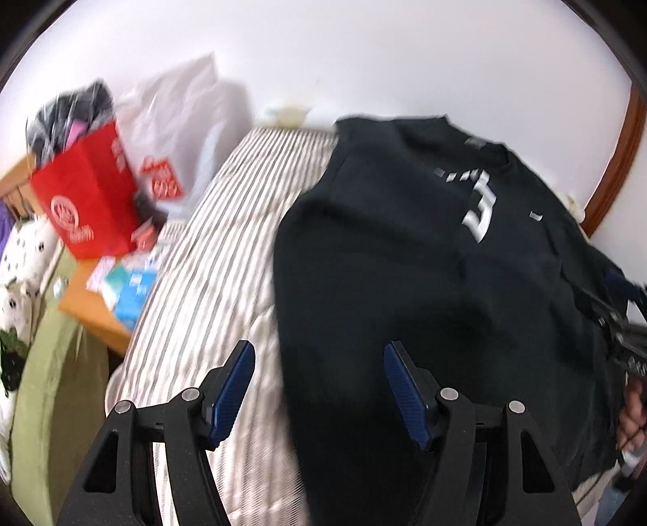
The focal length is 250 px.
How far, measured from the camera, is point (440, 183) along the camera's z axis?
27.1 centimetres

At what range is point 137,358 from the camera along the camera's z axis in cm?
14.8

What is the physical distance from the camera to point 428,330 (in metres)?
0.170

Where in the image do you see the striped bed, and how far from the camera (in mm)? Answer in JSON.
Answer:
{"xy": [210, 251], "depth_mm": 215}

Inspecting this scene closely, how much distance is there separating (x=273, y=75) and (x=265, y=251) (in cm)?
37.0

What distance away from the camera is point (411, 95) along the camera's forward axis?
0.343 m

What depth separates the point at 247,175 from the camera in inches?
11.47

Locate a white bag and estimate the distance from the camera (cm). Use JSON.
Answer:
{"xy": [181, 121], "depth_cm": 29.8}

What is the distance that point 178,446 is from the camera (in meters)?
0.049

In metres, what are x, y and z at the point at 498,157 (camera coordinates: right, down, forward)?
(0.361, -0.247, 0.356)

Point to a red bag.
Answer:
(89,198)

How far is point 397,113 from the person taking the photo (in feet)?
1.229

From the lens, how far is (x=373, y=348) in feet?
0.521

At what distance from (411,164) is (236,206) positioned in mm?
224

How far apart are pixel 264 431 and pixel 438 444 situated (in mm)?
114

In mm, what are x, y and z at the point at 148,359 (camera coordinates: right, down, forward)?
(-130, 60, 149)

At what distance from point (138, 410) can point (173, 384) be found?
0.091 meters

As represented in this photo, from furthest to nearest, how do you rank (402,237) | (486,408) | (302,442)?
(402,237), (302,442), (486,408)

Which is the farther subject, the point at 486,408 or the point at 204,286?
the point at 204,286

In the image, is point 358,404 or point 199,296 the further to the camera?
point 199,296
